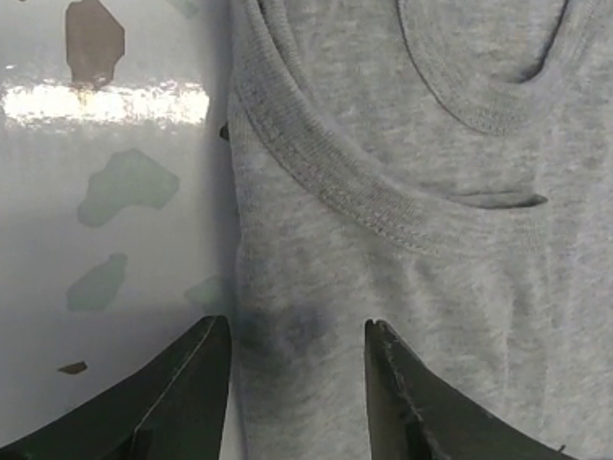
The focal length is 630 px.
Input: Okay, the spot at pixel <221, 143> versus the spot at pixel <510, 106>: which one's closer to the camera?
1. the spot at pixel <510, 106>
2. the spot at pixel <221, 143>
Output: 2
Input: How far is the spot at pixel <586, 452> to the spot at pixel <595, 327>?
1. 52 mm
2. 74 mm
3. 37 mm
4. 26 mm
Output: 1
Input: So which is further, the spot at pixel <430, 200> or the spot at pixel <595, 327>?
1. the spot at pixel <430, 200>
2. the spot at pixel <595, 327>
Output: 2
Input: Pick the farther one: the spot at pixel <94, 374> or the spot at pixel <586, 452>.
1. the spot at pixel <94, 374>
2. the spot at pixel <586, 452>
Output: 2
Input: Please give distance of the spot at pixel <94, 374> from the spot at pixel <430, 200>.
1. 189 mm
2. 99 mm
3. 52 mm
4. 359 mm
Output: 2
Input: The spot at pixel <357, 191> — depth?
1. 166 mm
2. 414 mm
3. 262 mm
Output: 1
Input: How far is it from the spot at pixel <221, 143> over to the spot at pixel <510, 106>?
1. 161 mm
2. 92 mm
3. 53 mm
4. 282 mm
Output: 2
